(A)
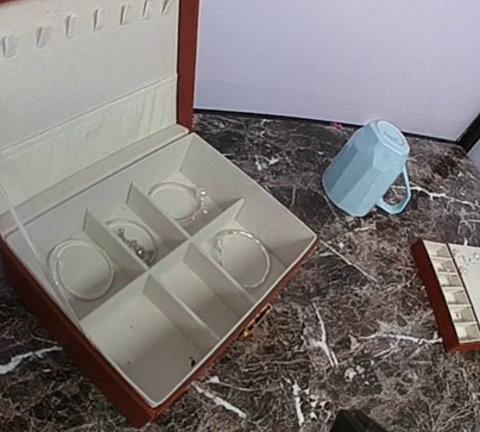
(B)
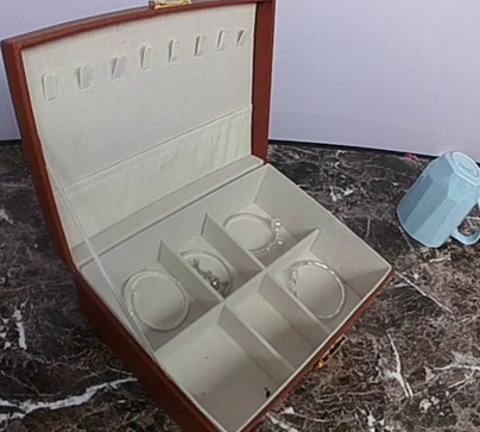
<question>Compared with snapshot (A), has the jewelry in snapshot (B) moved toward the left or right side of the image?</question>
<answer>right</answer>
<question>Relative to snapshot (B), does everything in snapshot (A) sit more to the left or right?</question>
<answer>left</answer>
